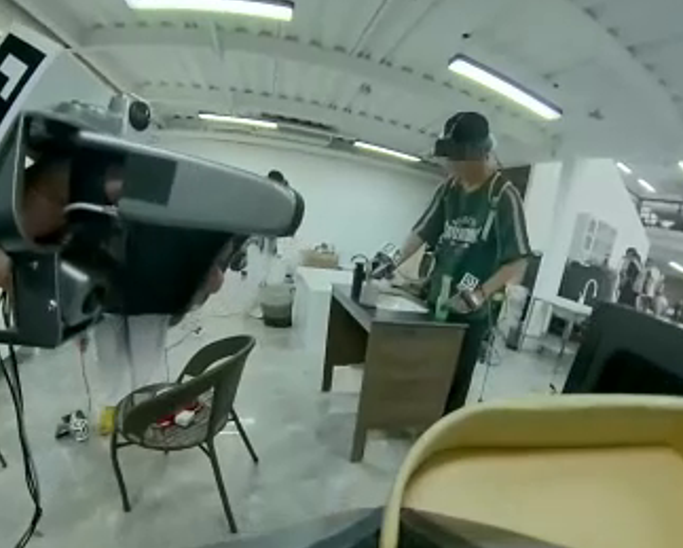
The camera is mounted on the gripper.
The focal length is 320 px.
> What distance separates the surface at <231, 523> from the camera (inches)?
Approximately 36.9 in.
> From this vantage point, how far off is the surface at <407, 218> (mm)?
About 5869 mm from the camera.
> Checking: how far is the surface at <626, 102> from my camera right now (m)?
Roughly 2.172 m.
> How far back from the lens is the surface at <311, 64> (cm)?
Looks like 310.4 cm.
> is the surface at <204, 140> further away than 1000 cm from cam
nope
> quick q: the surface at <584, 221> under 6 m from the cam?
yep
